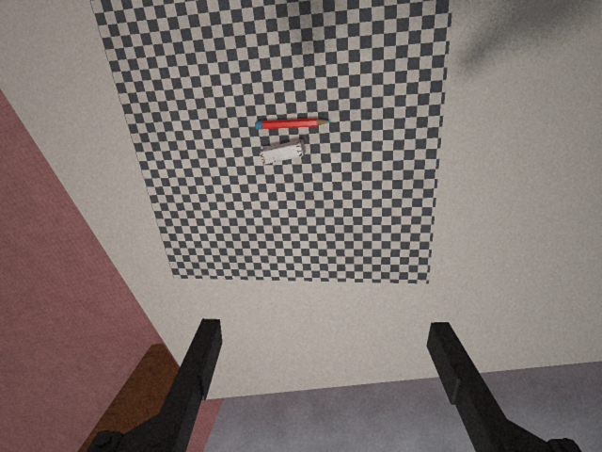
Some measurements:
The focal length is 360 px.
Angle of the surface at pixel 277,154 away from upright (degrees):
89
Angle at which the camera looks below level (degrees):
61
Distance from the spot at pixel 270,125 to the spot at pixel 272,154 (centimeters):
3.3
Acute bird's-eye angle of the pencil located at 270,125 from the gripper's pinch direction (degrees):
5
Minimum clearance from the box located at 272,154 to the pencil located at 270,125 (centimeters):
1.5
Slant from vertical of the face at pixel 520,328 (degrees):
90
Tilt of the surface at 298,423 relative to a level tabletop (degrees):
90
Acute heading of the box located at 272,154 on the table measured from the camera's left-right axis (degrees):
15
